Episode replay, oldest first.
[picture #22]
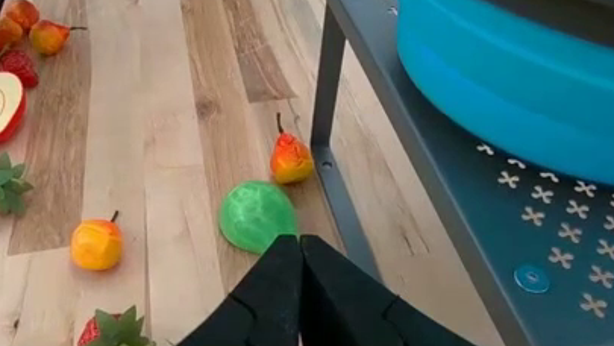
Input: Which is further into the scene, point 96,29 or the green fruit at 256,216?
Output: Point 96,29 is the farther one.
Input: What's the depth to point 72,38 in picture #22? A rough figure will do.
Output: Close to 459mm.
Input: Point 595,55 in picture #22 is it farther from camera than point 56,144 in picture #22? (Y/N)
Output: N
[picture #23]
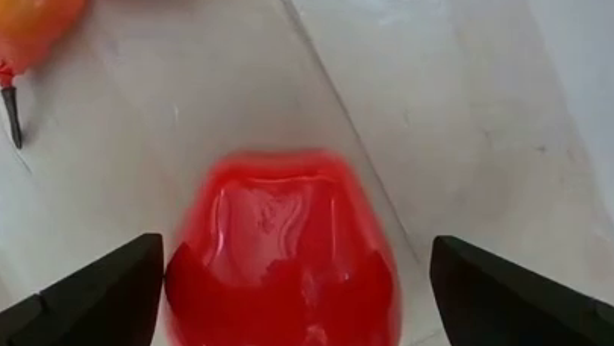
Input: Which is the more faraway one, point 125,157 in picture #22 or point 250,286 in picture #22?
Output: Point 125,157 in picture #22 is further.
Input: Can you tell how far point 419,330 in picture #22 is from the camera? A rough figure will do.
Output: Point 419,330 in picture #22 sits about 66mm away.
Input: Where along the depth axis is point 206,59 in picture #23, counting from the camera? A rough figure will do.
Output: I'd estimate 108mm.
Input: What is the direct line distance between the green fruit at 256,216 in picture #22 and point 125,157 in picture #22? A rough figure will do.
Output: ~123mm
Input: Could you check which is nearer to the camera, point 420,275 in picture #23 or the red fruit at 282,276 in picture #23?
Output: Looks like the red fruit at 282,276 in picture #23.
